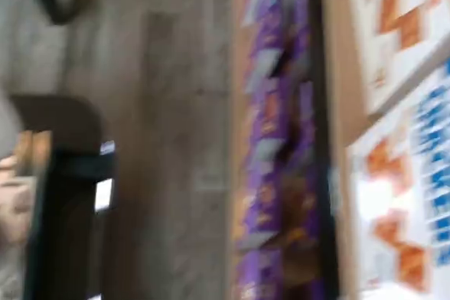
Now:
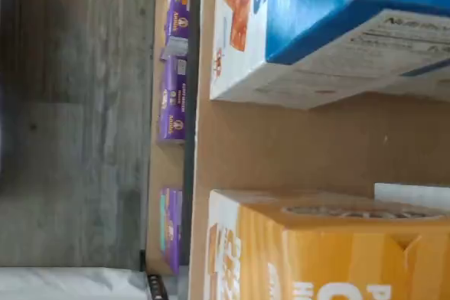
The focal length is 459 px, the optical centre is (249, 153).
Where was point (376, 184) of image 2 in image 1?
out of view
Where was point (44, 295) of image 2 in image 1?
out of view
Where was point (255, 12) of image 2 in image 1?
[444, 264]
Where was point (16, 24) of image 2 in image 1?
[106, 228]
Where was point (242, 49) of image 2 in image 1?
[426, 290]
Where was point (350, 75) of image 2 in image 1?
out of view
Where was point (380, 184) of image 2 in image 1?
out of view
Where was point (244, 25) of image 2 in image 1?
[425, 269]
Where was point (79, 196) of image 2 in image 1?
out of view
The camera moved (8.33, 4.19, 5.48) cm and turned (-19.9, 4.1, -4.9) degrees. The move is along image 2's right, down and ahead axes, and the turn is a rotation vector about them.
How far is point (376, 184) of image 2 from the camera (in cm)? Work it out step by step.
Same point in image 1: out of view, so can't triangulate
Depth: about 35.2 cm
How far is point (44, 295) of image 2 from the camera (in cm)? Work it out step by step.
Same point in image 1: out of view, so can't triangulate
Depth: about 91.3 cm
